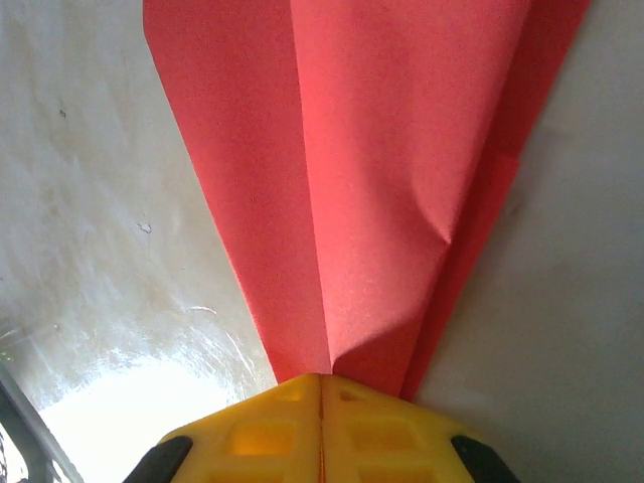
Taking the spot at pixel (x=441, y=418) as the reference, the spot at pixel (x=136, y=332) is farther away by 7.3 centimeters.
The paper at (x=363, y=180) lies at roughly 7.3 centimeters from the camera.
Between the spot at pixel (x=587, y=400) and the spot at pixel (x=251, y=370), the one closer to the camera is the spot at pixel (x=587, y=400).
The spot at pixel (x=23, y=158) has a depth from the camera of 16.6 centimeters.
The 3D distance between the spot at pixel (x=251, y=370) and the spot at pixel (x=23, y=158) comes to 14.1 centimeters.
